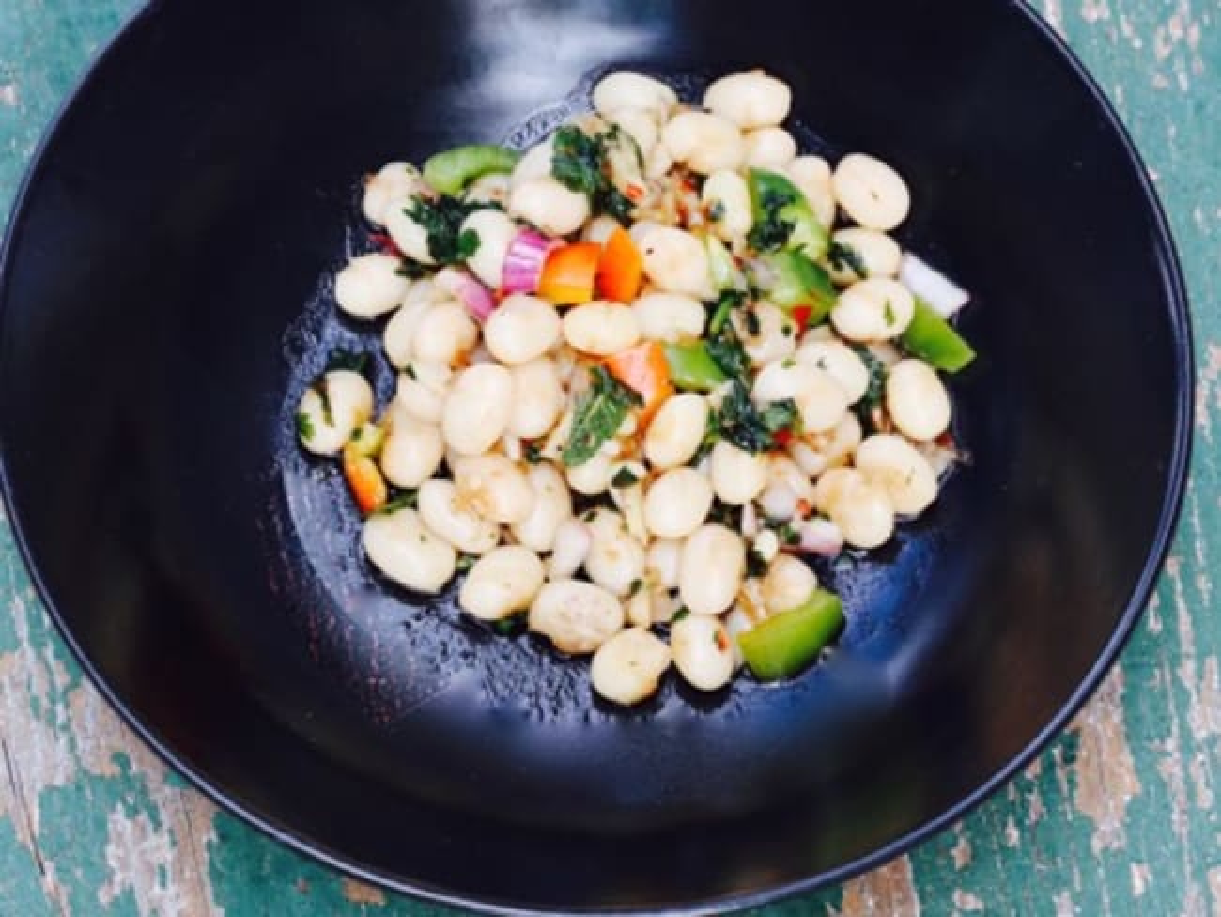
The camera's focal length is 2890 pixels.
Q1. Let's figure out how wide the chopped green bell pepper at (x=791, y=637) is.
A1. 0.012 meters.

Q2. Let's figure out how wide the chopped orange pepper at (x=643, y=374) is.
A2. 0.013 meters.

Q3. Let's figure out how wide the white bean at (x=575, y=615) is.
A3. 0.014 meters.

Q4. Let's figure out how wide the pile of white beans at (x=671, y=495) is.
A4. 0.120 meters.

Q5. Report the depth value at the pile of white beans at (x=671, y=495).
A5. 0.571 meters.

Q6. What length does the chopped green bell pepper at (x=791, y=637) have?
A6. 0.022 meters.

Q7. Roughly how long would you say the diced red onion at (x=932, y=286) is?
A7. 0.016 meters.

